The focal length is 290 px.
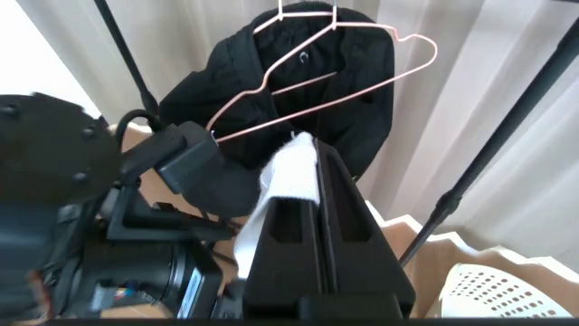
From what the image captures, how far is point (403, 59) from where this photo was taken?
33.68 inches

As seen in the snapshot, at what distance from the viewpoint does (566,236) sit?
107.9 centimetres

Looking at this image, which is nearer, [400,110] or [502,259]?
[400,110]

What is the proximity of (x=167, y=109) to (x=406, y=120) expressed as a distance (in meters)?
0.798

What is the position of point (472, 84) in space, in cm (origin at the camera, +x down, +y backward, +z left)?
(-22.4, -82.2, -52.3)

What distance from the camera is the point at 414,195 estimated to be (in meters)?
1.279

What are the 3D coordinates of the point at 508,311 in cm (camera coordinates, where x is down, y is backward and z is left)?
(54.3, -107.0, -81.5)

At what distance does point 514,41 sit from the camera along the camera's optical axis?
712 mm

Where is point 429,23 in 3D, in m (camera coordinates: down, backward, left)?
(-0.367, -0.765, -0.372)

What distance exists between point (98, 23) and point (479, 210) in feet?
5.700

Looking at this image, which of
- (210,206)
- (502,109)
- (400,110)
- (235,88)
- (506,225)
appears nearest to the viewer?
(235,88)

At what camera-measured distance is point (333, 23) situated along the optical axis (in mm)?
425

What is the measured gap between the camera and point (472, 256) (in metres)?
1.337

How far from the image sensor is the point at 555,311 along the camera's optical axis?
3.044ft

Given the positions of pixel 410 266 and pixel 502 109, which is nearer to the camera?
pixel 502 109

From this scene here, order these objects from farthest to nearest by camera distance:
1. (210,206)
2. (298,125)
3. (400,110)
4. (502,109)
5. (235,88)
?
(400,110)
(502,109)
(210,206)
(298,125)
(235,88)

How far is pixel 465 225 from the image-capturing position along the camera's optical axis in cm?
128.8

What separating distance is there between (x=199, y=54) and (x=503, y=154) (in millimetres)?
1104

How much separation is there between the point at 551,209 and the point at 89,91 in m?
2.215

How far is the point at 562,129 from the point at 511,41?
1.007 feet

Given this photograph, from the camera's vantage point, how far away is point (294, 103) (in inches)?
22.40

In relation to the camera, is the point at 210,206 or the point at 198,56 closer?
the point at 210,206

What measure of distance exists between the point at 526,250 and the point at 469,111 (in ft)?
2.537
